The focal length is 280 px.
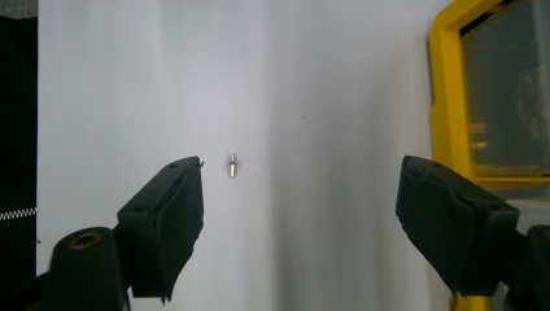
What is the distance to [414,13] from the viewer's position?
0.250m

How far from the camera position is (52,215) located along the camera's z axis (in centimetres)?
20.2

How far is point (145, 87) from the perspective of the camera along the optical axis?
216mm

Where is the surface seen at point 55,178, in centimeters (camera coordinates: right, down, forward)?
(-16.0, 1.7, 20.3)

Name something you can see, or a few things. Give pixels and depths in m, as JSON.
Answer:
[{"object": "screw", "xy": [232, 163], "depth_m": 0.220}]

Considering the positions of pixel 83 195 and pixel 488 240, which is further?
pixel 83 195

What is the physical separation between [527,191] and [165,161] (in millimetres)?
245

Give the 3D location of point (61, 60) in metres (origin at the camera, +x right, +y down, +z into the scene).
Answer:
(-0.160, -0.071, 0.210)

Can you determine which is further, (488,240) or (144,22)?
(144,22)

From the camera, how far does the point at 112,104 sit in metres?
0.212

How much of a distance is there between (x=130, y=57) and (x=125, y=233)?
0.194 m

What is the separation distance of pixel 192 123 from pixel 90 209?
0.318ft

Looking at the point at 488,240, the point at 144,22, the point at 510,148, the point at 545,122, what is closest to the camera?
the point at 488,240

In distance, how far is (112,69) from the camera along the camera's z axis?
214 millimetres

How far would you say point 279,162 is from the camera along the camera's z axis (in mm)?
225

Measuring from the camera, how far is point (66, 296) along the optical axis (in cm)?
4.7

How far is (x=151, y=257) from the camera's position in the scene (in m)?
0.066
